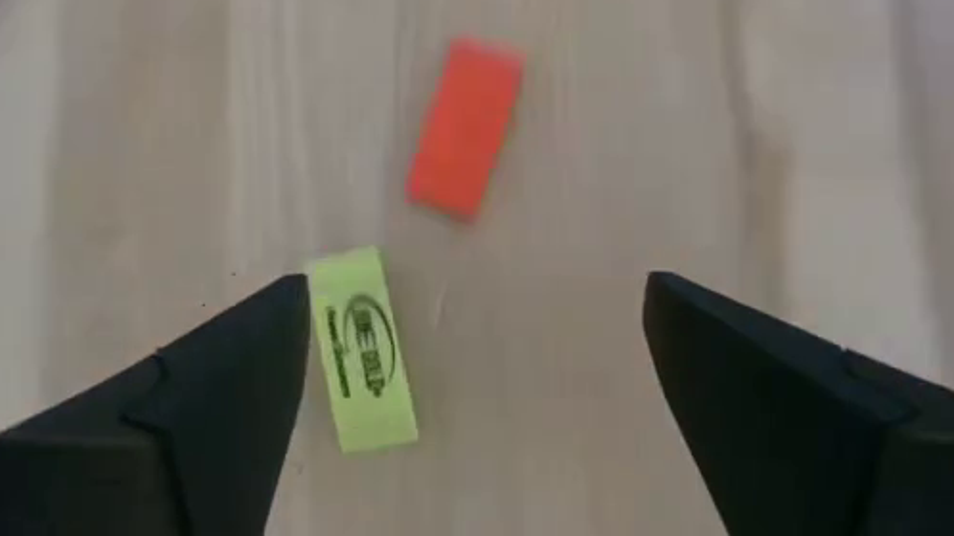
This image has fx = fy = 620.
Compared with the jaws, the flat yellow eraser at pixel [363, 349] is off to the left.
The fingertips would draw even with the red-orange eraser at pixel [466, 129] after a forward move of 7cm.
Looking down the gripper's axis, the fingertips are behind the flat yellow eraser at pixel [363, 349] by 4cm.
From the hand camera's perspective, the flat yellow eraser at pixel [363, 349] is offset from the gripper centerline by 4cm down.
